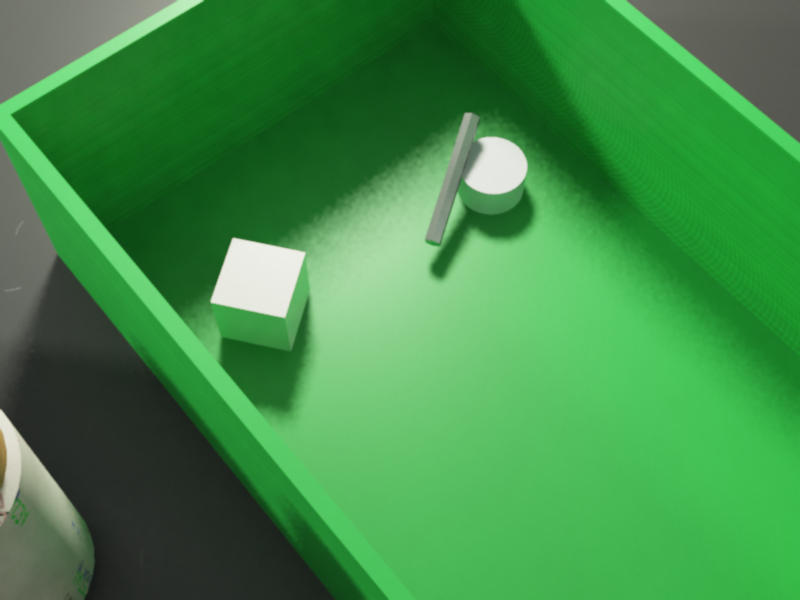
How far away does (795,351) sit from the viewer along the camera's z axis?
0.587 m

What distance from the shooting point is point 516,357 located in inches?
23.06

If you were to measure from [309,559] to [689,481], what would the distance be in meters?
0.182

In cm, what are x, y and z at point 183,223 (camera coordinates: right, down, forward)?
(-11.5, -4.1, 62.3)

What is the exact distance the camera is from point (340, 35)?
63.6 centimetres

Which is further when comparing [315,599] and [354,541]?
[315,599]

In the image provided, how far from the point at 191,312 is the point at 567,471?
204 millimetres

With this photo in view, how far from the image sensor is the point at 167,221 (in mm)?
623

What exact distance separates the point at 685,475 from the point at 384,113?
0.257m

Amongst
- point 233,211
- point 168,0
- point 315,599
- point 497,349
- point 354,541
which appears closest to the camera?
point 354,541

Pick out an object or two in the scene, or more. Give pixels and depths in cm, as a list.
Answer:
- cap [493, 176]: 61.3 cm

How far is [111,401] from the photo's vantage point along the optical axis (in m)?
0.577

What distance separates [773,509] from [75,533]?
1.038 feet

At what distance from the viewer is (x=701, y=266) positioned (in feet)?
2.003

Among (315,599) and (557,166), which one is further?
(557,166)

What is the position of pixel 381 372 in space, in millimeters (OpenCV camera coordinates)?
(-9, 36, 582)

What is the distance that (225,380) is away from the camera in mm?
451

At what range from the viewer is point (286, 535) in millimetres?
538
